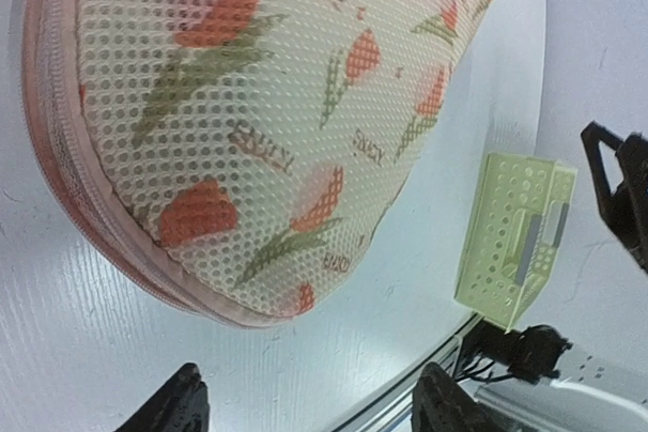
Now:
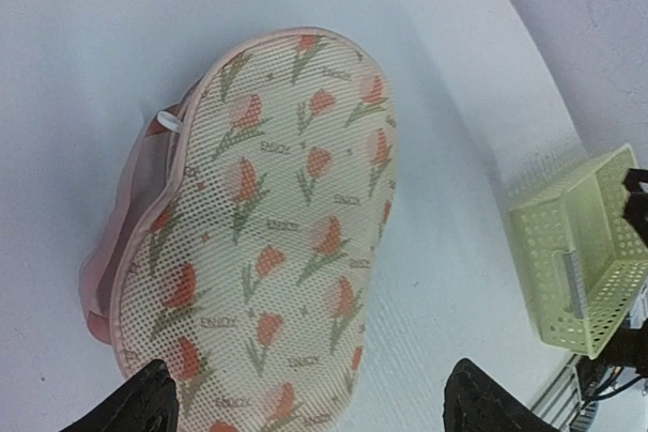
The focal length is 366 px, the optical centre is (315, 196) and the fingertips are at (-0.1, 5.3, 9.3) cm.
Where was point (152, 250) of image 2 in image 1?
out of view
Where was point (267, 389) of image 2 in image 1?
[318, 161]
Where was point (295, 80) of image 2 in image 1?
out of view
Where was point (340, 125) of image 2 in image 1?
out of view
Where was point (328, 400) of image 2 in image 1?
[358, 237]
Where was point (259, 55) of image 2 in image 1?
out of view
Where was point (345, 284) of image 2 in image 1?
[440, 80]
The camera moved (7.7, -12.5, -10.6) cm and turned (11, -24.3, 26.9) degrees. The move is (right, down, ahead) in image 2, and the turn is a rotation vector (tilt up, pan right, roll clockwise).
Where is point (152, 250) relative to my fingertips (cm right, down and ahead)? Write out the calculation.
Match in image 1: out of view, so can't triangulate
Estimated depth ≈ 20.6 cm
Right of the camera ≈ -9.9 cm
Down from the camera ≈ 3.3 cm
From the fingertips = (right, down, depth) − fingertips = (-9.9, 3.3, 20.6) − (-0.1, 5.3, 9.3) = (-9.8, -2.0, 11.3) cm
Between the fingers? no
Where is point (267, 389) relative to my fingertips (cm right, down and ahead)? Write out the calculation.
Match in image 1: (318, 161)
Lens distortion: significant, but it mostly cancels in the depth
Without the rotation = (318, 161) rotated by (-11, 24.3, -26.9) degrees = (477, 194)
Shift in x = 477 − 267 = 210 px
Pixels from centre = 477 − 315 = 162 px
Depth = (focal length × move right − pixels from centre × move ahead) ÷ shift = (366 × 7.7 − 162 × (-10.6)) ÷ 210 = (2818.2 − (-1717.2)) ÷ 210 = 4535.4 ÷ 210 = 21.6 cm
Right of the camera ≈ -3.1 cm
Down from the camera ≈ 12.7 cm
From the fingertips = (right, down, depth) − fingertips = (-3.1, 12.7, 21.6) − (-0.1, 5.3, 9.3) = (-3.0, 7.4, 12.3) cm
Between the fingers? no
